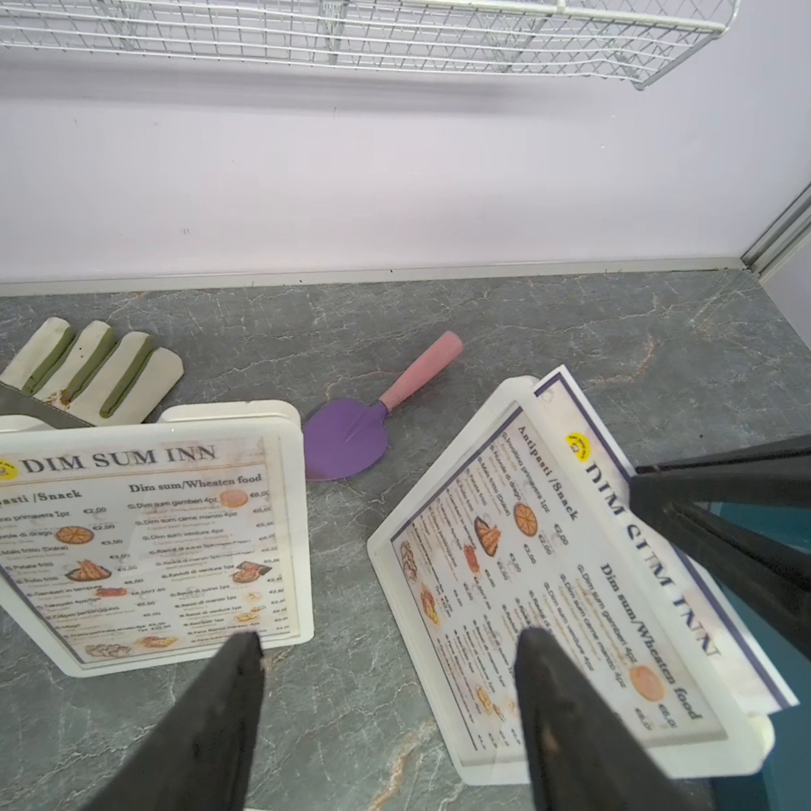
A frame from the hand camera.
Of the pale glove and the purple toy trowel, the one with less distance to the fingertips is the purple toy trowel.
The left-right offset of the DIM SUM INN menu at (132,533) with respect to the end effector is 0.12 metres to the left.
The fingertips would draw level with the DIM SUM INN menu at (132,533) after a forward move of 0.11 metres.
Measured left/right from the fingertips, the pink handle sits 0.07 metres to the right.
